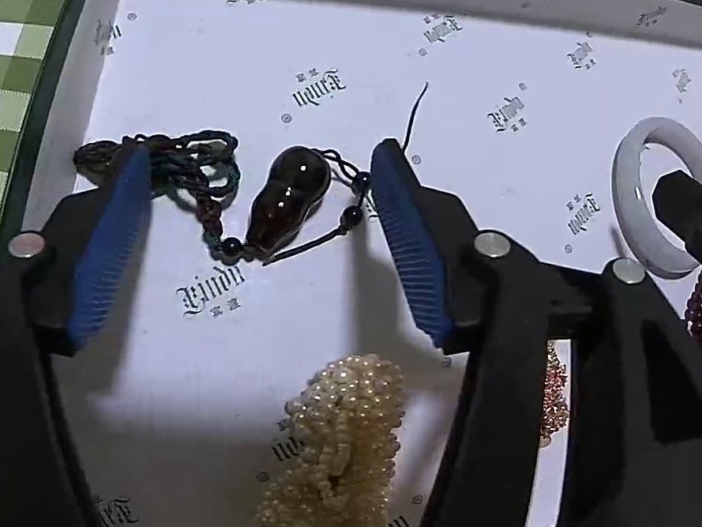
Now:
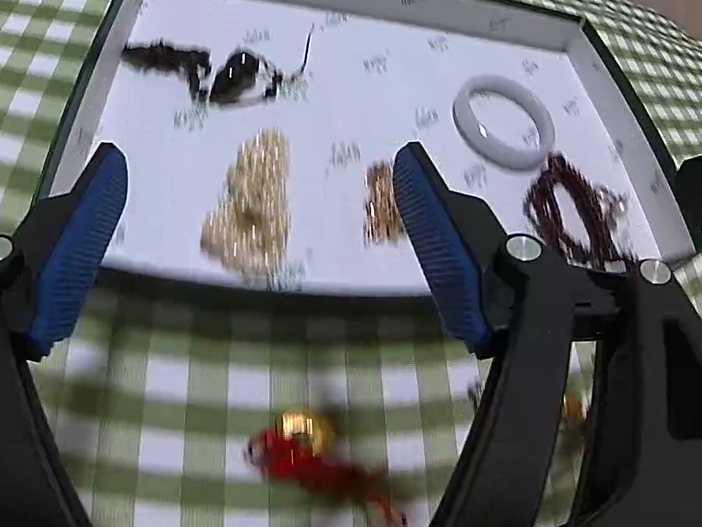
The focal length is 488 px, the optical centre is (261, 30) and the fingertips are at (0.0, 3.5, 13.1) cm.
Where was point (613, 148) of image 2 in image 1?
out of view
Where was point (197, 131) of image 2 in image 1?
[228, 314]
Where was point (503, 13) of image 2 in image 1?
[657, 2]
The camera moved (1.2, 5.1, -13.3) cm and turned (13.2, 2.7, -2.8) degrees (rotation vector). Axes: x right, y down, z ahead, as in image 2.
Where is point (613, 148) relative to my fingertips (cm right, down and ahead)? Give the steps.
Same point in image 1: out of view, so can't triangulate
Depth ~ 25.6 cm
Right of the camera ~ 23.5 cm
Down from the camera ~ 7.9 cm
From the fingertips = (right, down, depth) - fingertips = (23.5, 7.9, 25.6) - (0.0, 3.5, 13.1) = (23.5, 4.4, 12.5) cm
If I closed now, would that point be between the fingertips? no
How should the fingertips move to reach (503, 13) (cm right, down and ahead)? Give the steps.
Same point in image 1: (657, 2)
Lens distortion: too large to triangulate
Depth ~ 31.6 cm
Right of the camera ~ 17.2 cm
Down from the camera ~ -1.3 cm
From the fingertips = (right, down, depth) - fingertips = (17.2, -1.3, 31.6) - (0.0, 3.5, 13.1) = (17.2, -4.8, 18.5) cm
If I closed now, would that point be between the fingertips? no
